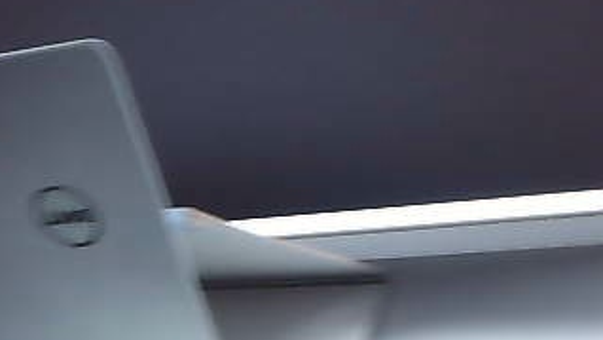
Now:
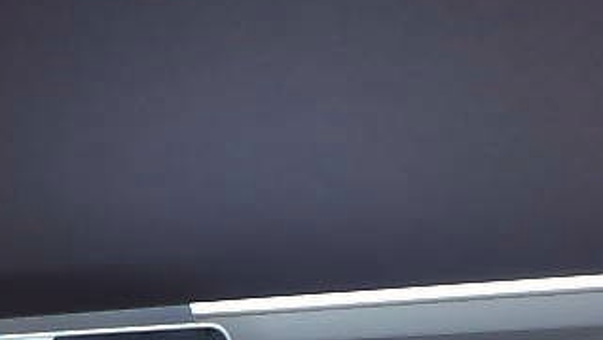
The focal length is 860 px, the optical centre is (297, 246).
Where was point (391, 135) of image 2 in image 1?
[375, 9]
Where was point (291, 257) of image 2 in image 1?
[271, 163]
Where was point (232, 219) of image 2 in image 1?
[208, 115]
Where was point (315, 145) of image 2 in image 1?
[295, 22]
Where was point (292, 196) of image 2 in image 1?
[272, 87]
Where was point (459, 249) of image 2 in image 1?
[452, 153]
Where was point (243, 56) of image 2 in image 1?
out of view
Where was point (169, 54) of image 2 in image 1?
out of view
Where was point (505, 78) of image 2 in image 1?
out of view
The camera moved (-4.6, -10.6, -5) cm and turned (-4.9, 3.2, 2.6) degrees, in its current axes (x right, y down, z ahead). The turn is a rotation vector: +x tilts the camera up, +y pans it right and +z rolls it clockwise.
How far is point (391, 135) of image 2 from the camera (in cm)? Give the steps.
Match in image 1: (375, 9)
Lens distortion: small
Corrected for the turn = (375, 9) rotated by (4.9, -3.2, -2.6) degrees = (315, -74)
Disparity in y = -74 - 135 = -209 px
Pixels from centre = -74 - 246 = -320 px
Depth = (focal length * move down - pixels from centre * move ahead) / disparity = (860 * (-10.6) - (-320) * (-5)) / (-209) = (-9116 - 1600) / (-209) = -10716 / (-209) = 51.3 cm
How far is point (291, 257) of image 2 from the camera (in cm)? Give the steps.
Match in image 1: (271, 163)
Lens distortion: small
Corrected for the turn = (271, 163) rotated by (4.9, -3.2, -2.6) degrees = (217, 90)
Disparity in y = 90 - 257 = -167 px
Pixels from centre = 90 - 246 = -156 px
Depth = (focal length * move down - pixels from centre * move ahead) / disparity = (860 * (-10.6) - (-156) * (-5)) / (-167) = (-9116 - 780) / (-167) = -9896 / (-167) = 59.3 cm
